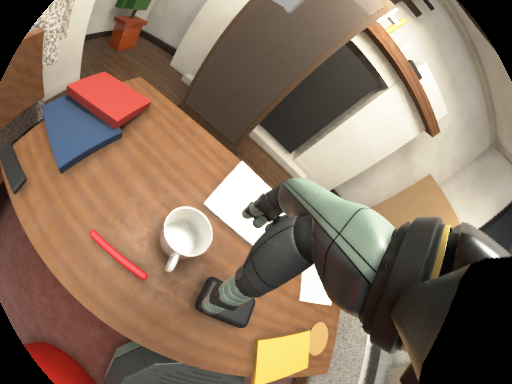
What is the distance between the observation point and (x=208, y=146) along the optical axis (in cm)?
53.4

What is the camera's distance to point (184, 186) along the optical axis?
1.358 ft

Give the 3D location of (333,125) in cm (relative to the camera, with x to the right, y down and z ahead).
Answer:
(76.9, -66.0, 145.5)

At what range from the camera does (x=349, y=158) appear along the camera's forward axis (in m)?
1.50

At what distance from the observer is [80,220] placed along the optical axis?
0.20 m

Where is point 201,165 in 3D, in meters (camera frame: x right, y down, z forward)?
(-0.163, -0.079, 0.481)

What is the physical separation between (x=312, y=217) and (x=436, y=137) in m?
2.56

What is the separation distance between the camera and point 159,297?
25.3cm

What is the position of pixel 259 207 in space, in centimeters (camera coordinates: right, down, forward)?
(0.4, 1.8, 19.6)

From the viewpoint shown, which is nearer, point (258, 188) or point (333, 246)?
point (333, 246)

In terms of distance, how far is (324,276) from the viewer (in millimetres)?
68

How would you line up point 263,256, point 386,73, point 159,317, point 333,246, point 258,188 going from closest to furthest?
1. point 333,246
2. point 263,256
3. point 159,317
4. point 258,188
5. point 386,73

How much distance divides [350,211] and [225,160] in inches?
20.40

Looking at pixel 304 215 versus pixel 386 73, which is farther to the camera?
pixel 386 73

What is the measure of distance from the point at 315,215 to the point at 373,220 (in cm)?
3.3

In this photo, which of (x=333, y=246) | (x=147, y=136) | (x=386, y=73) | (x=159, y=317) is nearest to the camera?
(x=333, y=246)

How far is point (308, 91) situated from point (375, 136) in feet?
2.49

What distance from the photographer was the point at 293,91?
1.29m

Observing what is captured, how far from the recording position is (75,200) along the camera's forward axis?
0.684ft

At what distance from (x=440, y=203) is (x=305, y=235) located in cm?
235.8

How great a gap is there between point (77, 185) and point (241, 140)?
39.78 inches

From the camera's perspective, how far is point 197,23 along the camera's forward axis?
3.195 feet

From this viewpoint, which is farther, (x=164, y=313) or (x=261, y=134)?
(x=261, y=134)
